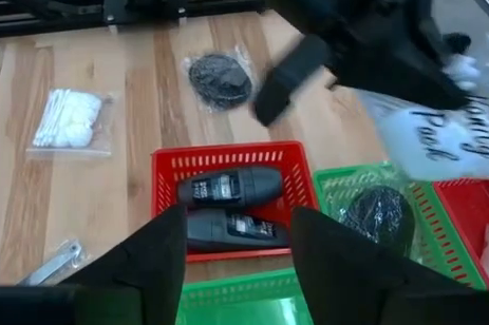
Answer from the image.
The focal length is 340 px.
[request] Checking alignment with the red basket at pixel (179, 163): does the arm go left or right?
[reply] left
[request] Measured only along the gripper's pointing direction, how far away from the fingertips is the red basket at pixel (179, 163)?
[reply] 9.4 in
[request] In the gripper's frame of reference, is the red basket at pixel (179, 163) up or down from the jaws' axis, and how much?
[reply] 3.0 in down
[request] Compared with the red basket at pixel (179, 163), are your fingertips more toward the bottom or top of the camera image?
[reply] bottom
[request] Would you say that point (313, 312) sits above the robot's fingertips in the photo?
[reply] no
